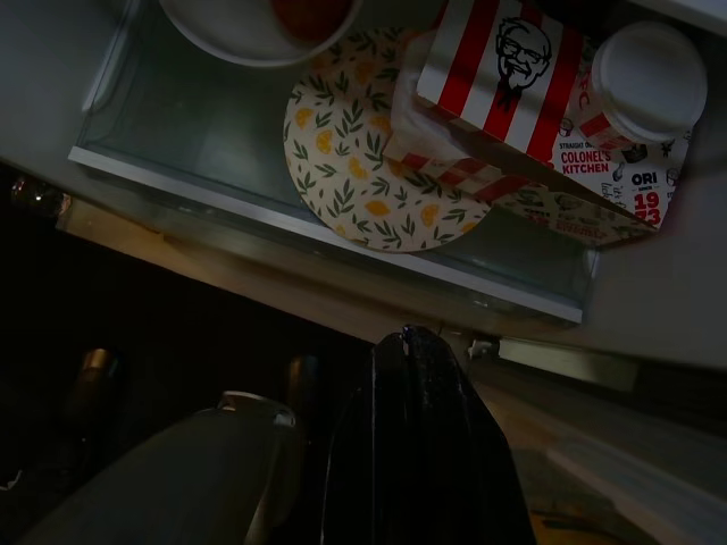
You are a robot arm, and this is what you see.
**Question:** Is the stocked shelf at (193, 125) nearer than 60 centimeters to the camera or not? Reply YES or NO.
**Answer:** YES

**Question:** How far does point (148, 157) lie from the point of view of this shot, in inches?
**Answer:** 12.4

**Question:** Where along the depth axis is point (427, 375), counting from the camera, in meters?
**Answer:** 0.083

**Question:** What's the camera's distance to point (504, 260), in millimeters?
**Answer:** 319

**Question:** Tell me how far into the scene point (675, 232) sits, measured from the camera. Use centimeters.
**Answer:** 25.1

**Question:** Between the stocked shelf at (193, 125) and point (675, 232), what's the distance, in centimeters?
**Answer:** 31.4

